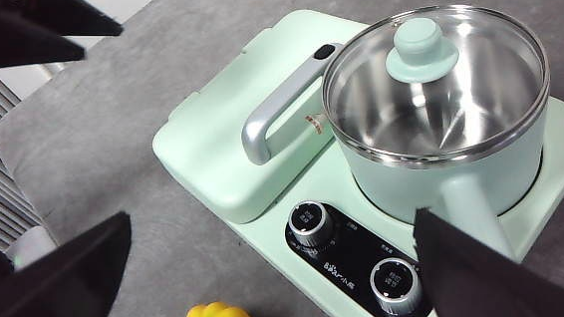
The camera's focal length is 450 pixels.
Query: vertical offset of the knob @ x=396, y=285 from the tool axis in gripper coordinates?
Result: 14.8 cm down
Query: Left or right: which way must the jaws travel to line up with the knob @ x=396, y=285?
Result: right
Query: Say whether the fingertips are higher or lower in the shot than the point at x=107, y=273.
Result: higher
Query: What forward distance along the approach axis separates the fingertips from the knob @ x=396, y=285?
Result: around 14.2 cm
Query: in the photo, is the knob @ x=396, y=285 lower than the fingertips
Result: yes
